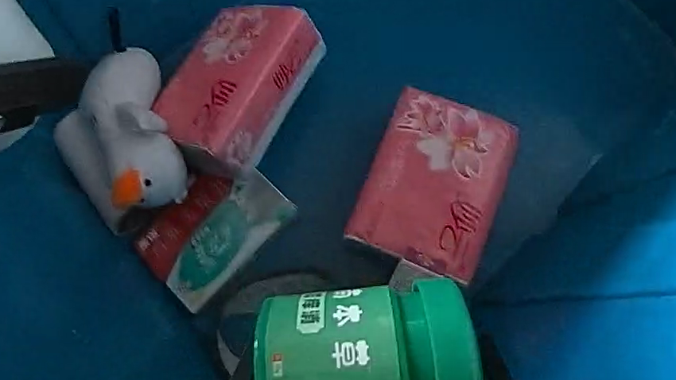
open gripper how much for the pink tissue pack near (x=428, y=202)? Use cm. Approximately 8.5 cm.
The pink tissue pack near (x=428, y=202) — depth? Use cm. That's 30.9 cm.
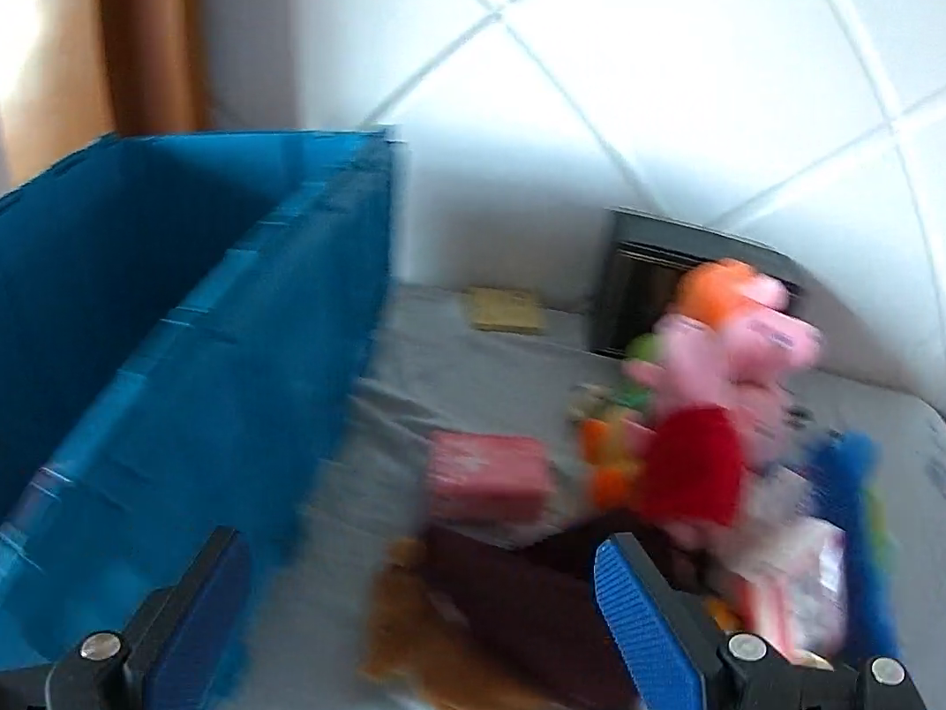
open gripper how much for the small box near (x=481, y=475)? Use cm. Approximately 11.9 cm.
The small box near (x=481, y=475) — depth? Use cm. That's 51.0 cm.
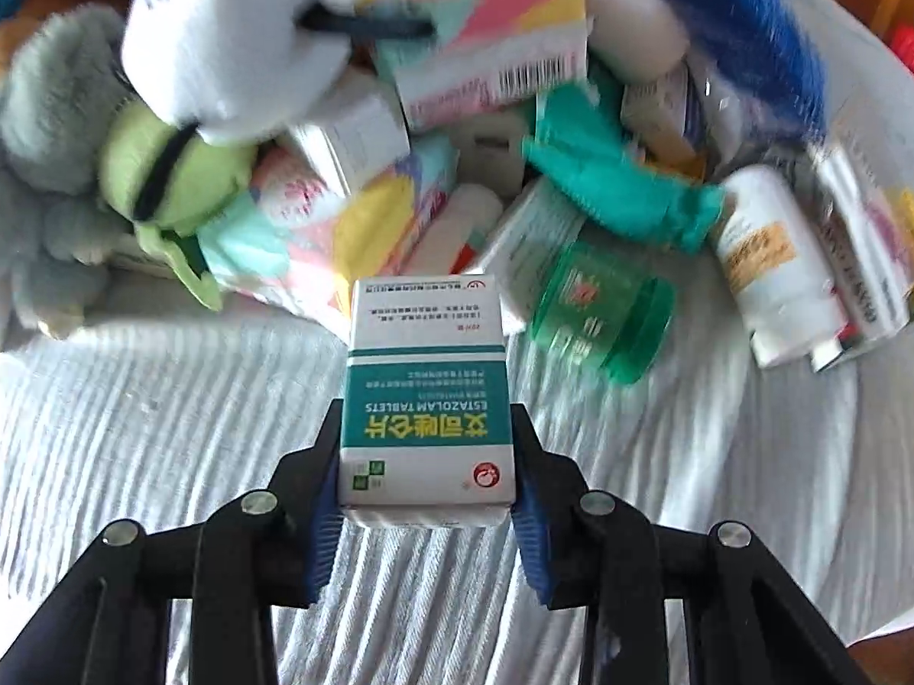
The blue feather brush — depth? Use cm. That's 14.6 cm.
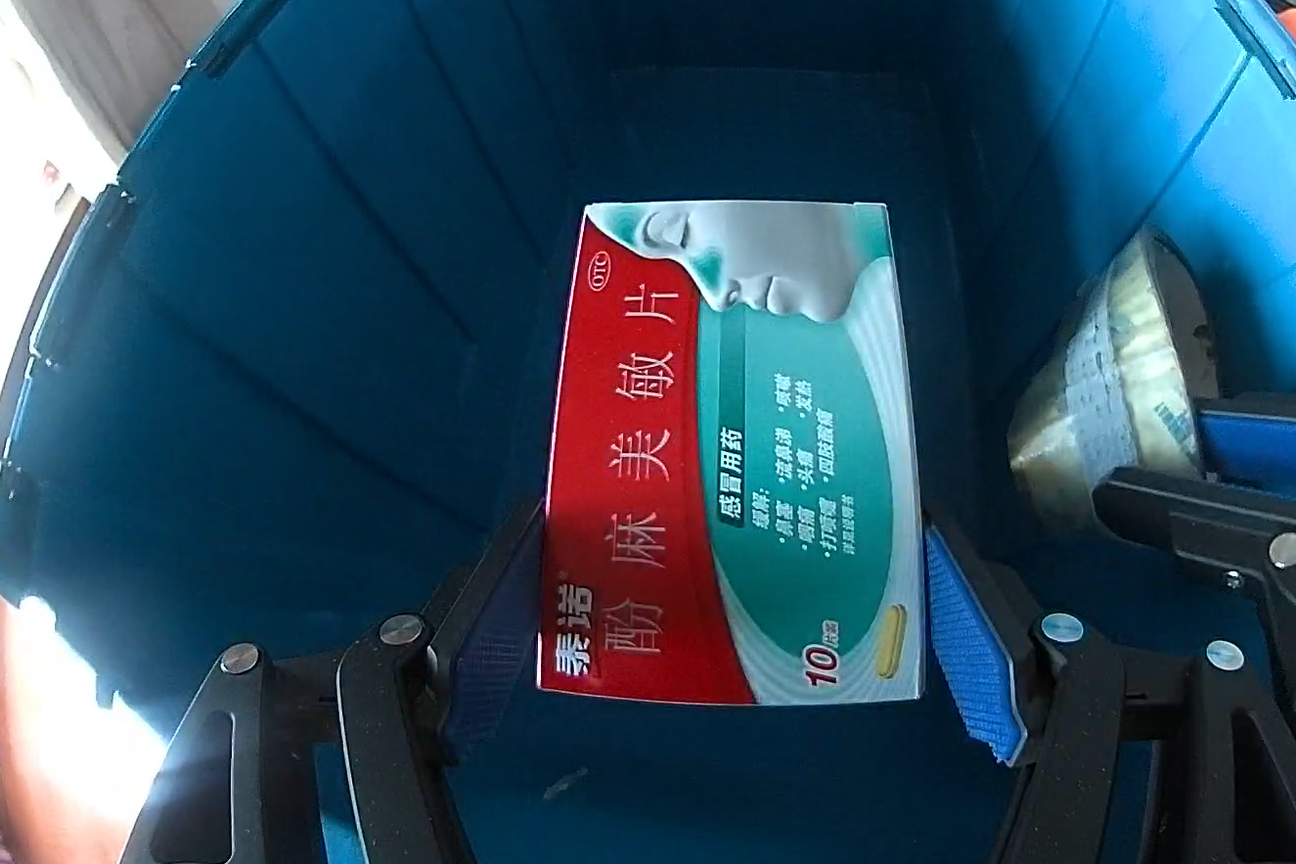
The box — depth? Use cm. That's 9.9 cm.
